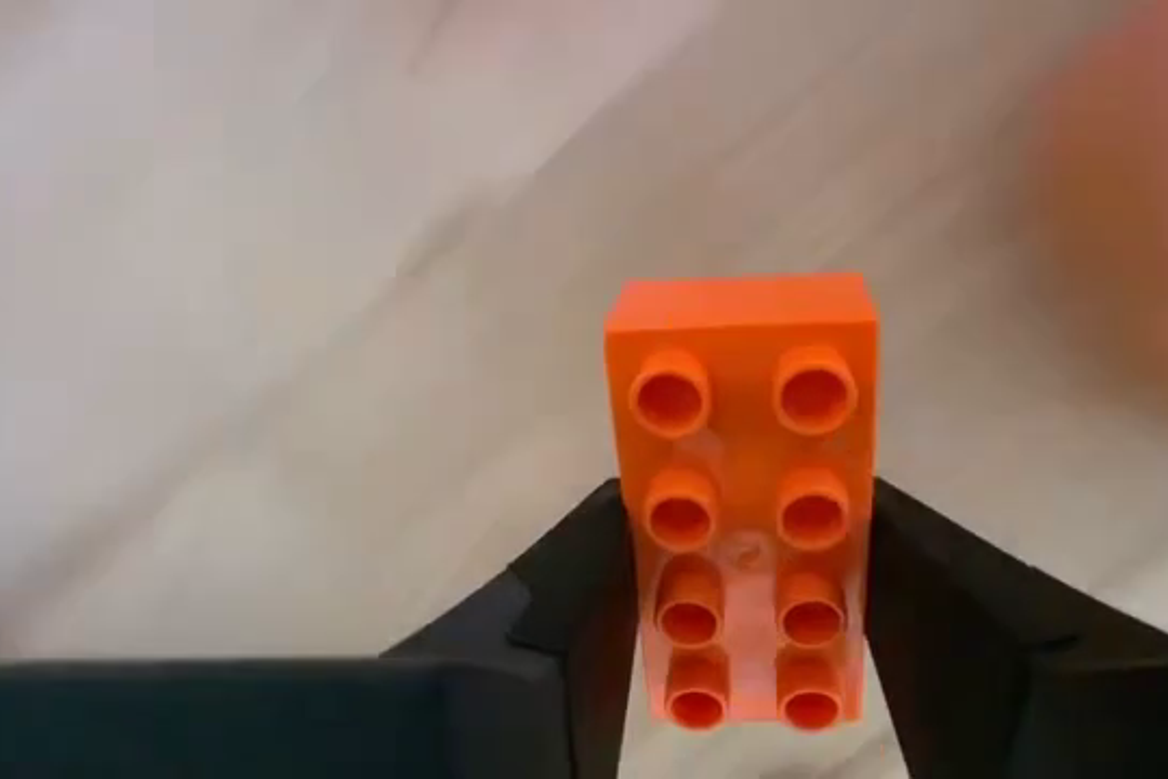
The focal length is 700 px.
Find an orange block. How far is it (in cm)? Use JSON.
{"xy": [742, 355], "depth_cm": 8.1}
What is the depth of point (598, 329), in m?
0.176
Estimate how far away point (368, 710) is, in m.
0.036
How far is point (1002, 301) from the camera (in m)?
0.179
